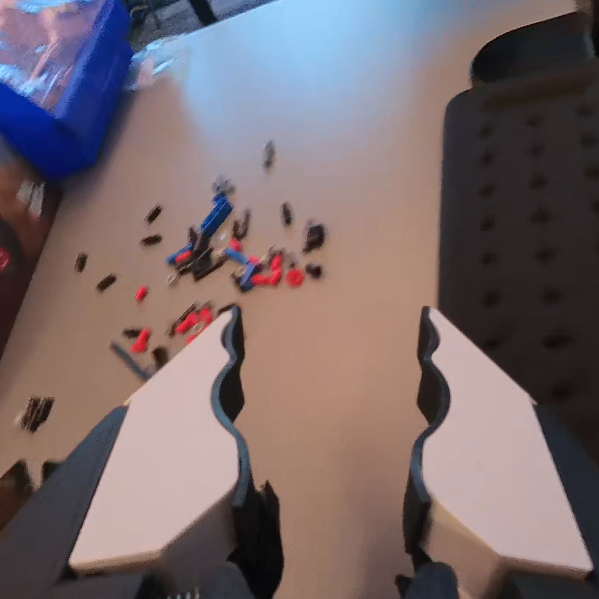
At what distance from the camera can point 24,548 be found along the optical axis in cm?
6.2

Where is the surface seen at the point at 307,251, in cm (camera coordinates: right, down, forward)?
(0.7, -2.8, 26.4)

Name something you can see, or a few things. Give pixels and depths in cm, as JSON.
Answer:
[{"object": "pale table", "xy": [346, 79], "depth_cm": 34.2}, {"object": "bin", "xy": [58, 79], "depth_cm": 42.8}, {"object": "board", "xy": [556, 263], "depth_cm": 17.3}]

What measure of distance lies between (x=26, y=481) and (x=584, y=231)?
13.42 inches

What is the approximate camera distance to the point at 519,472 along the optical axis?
0.068 metres

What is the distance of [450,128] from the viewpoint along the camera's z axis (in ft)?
0.797

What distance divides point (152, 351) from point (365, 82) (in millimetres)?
254

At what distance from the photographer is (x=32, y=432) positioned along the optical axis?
0.925 feet

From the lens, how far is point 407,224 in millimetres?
243

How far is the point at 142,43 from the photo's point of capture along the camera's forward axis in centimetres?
265.0

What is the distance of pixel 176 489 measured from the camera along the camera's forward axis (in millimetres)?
69

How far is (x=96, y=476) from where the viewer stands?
74 mm

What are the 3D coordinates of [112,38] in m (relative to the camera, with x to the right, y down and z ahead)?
(-0.187, -0.261, 0.480)

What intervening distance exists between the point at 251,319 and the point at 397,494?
5.32 inches
